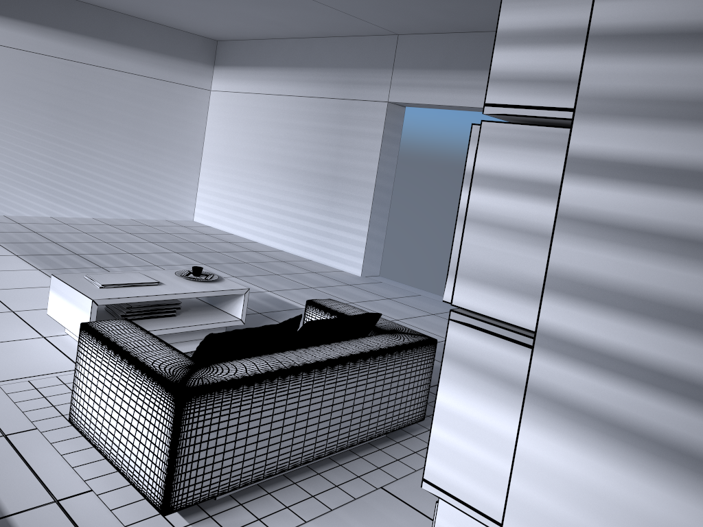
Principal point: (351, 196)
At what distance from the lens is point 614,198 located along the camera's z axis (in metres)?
0.93

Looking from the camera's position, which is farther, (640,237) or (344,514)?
(344,514)

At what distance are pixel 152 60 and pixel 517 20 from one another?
892 centimetres

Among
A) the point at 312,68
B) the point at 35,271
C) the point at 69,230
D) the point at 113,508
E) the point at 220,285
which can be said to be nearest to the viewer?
the point at 113,508

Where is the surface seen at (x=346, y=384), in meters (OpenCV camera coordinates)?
(-0.02, 0.89, 2.87)

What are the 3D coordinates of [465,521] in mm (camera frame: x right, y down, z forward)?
(358, 1021, 1897)

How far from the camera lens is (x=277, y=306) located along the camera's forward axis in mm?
5654

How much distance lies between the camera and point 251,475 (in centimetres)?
252

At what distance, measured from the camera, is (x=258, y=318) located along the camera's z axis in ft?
17.0

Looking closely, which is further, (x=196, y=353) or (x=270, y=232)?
(x=270, y=232)

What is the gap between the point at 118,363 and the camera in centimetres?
252

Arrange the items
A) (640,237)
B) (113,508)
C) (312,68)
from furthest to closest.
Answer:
(312,68), (113,508), (640,237)

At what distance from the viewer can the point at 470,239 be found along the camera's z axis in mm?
1304

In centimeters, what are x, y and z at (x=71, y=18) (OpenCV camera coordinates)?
(-388, -245, 837)

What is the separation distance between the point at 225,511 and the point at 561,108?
2.12 m

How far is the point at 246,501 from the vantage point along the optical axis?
2520 mm

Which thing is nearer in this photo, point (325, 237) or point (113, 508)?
point (113, 508)

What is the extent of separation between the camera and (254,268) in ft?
23.5

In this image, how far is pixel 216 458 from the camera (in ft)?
7.76

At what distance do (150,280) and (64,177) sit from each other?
522 centimetres

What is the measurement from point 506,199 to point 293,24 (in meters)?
7.00

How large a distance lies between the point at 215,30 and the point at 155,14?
0.93 m

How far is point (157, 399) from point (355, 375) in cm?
98
